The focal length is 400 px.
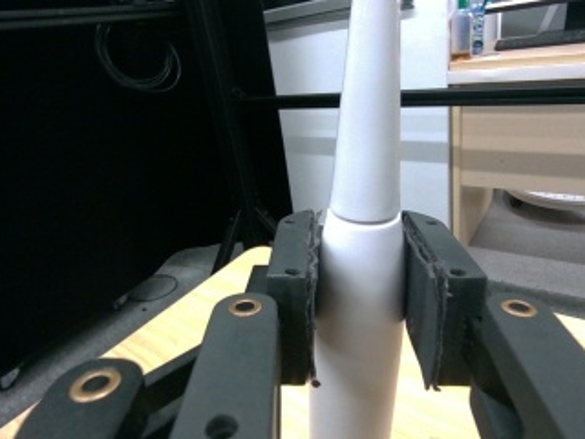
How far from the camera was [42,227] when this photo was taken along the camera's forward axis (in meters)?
1.22

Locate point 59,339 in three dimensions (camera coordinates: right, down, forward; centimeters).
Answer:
(-81.3, 42.1, 144.7)

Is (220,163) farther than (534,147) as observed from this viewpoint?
Yes

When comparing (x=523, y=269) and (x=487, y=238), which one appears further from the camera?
(x=487, y=238)

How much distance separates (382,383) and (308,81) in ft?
4.71

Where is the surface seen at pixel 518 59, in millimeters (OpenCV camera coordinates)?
(629, -446, 1055)

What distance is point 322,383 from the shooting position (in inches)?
4.14

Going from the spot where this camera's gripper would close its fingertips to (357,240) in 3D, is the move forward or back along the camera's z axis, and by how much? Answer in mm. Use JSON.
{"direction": "back", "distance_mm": 24}

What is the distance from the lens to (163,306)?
154.8 cm

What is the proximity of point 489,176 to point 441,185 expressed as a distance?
0.497 feet

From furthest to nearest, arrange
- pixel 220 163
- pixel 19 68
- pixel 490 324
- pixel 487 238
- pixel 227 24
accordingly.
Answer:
pixel 220 163 → pixel 487 238 → pixel 227 24 → pixel 19 68 → pixel 490 324

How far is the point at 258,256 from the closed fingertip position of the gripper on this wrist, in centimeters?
48.7

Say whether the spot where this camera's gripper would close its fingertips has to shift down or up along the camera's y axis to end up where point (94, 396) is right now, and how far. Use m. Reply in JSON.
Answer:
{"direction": "down", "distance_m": 0.016}

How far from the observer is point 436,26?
1.11 m

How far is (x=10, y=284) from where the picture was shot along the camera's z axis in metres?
1.18

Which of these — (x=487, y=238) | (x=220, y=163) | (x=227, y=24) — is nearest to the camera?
(x=227, y=24)

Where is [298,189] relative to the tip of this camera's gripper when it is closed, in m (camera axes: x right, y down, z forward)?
(0.014, -0.135, 1.560)

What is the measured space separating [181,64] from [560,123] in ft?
4.08

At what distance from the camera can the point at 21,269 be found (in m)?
1.20

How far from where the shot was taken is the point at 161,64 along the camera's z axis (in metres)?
1.42

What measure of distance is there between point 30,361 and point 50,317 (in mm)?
241

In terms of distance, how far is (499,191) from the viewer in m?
1.81

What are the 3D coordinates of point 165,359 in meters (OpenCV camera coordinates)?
(-0.135, 0.150, 0.434)

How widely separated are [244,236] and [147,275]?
15.21 inches

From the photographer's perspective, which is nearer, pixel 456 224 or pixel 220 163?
pixel 456 224

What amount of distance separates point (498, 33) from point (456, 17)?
2.267ft

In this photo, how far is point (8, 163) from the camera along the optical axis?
1.13m
